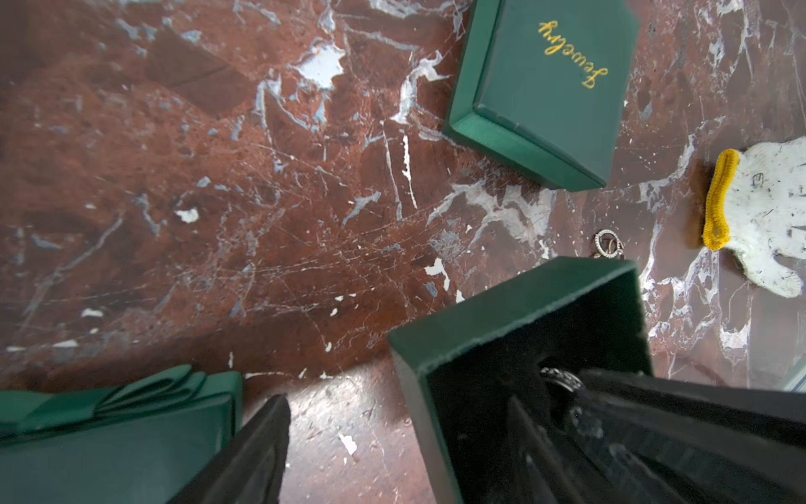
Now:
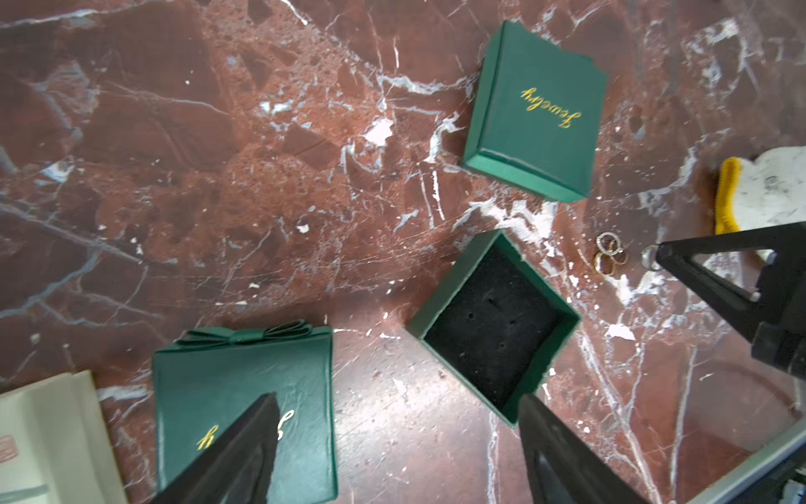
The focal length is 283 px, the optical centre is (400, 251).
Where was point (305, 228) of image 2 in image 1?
[191, 215]
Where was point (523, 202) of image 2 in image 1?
[518, 187]
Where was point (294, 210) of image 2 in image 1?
[170, 184]
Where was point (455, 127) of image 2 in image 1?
[436, 74]
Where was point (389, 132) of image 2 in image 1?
[339, 69]
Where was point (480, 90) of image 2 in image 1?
[476, 21]
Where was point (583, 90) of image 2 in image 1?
[613, 37]
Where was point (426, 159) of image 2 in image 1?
[394, 117]
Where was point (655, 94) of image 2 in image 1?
[664, 66]
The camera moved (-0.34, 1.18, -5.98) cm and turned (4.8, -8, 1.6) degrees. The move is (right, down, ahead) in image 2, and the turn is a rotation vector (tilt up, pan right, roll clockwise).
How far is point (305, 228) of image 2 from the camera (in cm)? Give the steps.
In image 1: (191, 215)
Lens distortion: small
Without the rotation = (191, 215) rotated by (-4.8, 8, -1.6) degrees = (247, 246)
Parallax in x = 247 - 305 = -58 px
Pixels from centre = 247 - 400 = -153 px
Depth = (focal length × move right - pixels from centre × move ahead) / parallax = (283 × (-0.34) - (-153) × (-5.98)) / (-58) = (-96.22 - 914.94) / (-58) = -1011.16 / (-58) = 17.4 cm
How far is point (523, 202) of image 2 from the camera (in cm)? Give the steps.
In image 1: (518, 187)
Lens distortion: small
Without the rotation = (518, 187) rotated by (-4.8, 8, -1.6) degrees = (563, 204)
Parallax in x = 563 - 523 = 40 px
Pixels from centre = 563 - 400 = 163 px
Depth = (focal length × move right - pixels from centre × move ahead) / parallax = (283 × (-0.34) - 163 × (-5.98)) / 40 = (-96.22 - (-974.74)) / 40 = 878.52 / 40 = 22.0 cm
